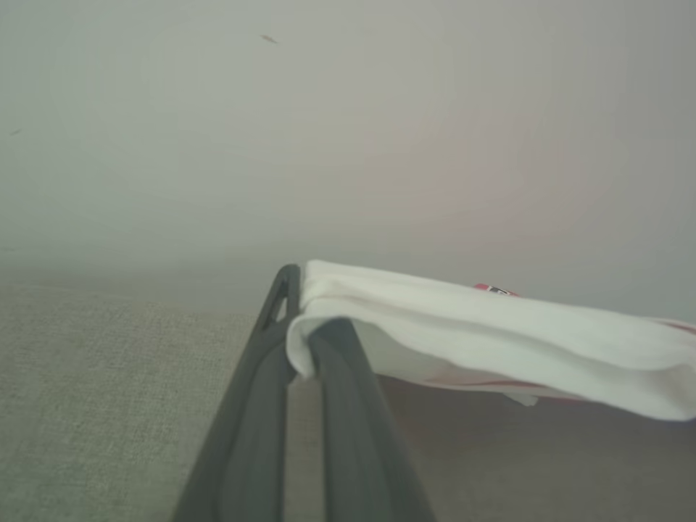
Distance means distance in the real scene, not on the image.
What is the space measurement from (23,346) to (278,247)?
0.794 feet

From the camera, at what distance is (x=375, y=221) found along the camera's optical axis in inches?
14.77

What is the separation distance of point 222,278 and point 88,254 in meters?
0.152

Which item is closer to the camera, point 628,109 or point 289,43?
point 289,43

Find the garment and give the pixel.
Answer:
(505, 339)

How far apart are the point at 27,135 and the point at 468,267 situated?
0.468 m

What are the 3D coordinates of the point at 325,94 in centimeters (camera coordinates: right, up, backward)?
(-2.0, 14.5, -30.3)

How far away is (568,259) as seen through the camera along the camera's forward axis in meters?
0.412

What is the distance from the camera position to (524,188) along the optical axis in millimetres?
362

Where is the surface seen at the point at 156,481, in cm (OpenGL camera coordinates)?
(-8.5, -9.8, -15.1)

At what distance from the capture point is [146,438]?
0.164 metres

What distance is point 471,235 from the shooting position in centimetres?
38.9

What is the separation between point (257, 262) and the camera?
1.327 feet

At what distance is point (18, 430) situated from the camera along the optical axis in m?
0.148

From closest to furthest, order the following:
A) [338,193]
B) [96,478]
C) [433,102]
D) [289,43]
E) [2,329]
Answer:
[96,478] → [2,329] → [289,43] → [433,102] → [338,193]

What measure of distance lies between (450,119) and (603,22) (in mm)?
134

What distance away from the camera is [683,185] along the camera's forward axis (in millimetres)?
366

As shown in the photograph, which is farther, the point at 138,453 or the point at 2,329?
the point at 2,329
